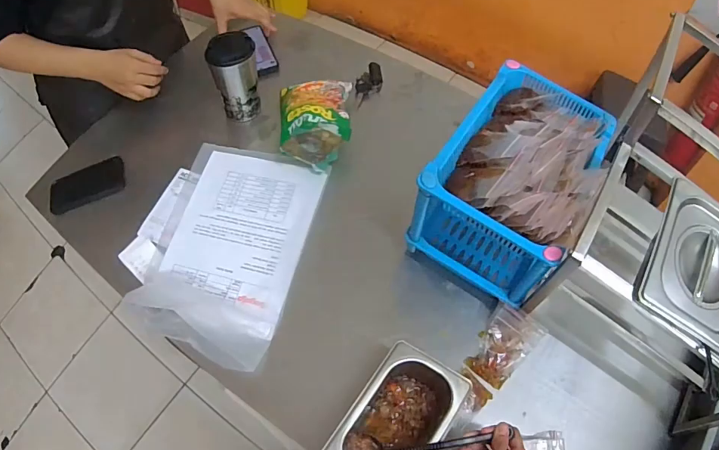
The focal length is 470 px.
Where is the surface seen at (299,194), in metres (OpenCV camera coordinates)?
(-0.099, -0.050, 0.764)

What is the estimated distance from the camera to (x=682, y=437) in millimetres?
566

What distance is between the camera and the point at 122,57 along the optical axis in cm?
71.9

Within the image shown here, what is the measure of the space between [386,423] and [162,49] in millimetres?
849

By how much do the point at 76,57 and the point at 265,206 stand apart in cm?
45.6

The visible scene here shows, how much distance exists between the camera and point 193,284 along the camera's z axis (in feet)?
2.195

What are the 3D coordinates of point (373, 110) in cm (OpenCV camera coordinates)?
(2.7, -21.6, 86.1)

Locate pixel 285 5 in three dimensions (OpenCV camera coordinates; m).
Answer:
(-0.357, -1.104, 2.131)

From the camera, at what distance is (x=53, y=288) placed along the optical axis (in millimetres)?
1488

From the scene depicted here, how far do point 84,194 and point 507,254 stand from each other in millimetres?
751

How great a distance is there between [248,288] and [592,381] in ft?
1.811

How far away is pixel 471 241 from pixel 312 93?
0.369 metres

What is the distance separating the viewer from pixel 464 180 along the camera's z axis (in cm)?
59.6

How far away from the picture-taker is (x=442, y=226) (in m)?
0.731

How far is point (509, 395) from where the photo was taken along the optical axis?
0.613 meters

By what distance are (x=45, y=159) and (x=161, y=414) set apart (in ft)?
4.184

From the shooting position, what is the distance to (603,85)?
1.536 m

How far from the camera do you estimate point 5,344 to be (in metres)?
1.345
